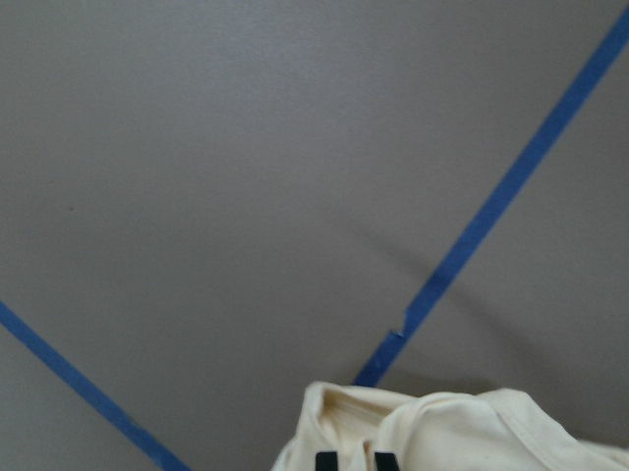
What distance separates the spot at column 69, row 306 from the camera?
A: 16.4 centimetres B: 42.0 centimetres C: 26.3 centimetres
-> C
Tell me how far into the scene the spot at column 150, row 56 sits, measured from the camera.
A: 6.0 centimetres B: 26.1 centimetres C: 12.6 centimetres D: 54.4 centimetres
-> B
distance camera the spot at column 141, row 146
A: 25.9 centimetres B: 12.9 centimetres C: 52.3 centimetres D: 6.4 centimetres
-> A
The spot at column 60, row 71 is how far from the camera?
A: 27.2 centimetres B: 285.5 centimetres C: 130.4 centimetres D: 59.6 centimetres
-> A
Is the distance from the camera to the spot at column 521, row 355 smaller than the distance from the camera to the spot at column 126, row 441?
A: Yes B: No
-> A
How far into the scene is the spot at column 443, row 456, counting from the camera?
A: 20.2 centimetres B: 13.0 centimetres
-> A
